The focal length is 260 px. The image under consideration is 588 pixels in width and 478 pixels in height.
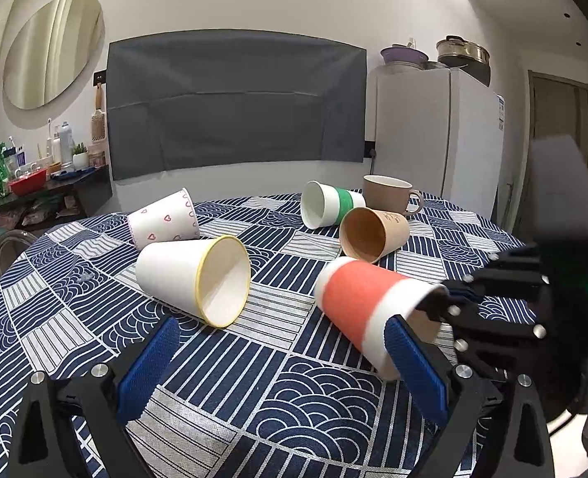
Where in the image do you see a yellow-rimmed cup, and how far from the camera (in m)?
(194, 282), 0.163 m

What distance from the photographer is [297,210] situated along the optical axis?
18.91 inches

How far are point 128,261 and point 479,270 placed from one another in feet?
1.22

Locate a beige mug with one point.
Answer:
(388, 195)

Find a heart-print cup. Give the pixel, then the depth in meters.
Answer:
[163,224], 0.295 meters

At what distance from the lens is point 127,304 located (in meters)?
0.21

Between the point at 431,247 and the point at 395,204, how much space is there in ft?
0.39

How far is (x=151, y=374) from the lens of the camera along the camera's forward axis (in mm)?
75

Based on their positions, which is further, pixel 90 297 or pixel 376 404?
pixel 90 297

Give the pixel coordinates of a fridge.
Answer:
(446, 141)

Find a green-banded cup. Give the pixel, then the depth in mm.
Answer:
[329,204], 367 mm

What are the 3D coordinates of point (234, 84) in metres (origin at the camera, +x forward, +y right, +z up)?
(0.863, -0.227, 0.616)

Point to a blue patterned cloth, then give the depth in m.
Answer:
(239, 390), 0.144 m

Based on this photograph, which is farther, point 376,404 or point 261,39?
point 261,39

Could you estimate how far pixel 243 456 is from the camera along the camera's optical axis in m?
0.10

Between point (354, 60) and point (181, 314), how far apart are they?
1275 millimetres

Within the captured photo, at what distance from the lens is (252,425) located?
0.397 ft

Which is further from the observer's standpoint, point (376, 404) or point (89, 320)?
point (89, 320)

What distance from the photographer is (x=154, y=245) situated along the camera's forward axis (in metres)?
0.21

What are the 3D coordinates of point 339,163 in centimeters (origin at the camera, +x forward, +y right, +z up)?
(117.8, 22.2, 36.1)

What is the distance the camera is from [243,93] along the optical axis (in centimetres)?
88.9

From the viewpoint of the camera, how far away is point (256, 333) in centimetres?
19.6

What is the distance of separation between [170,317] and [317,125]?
111.4cm
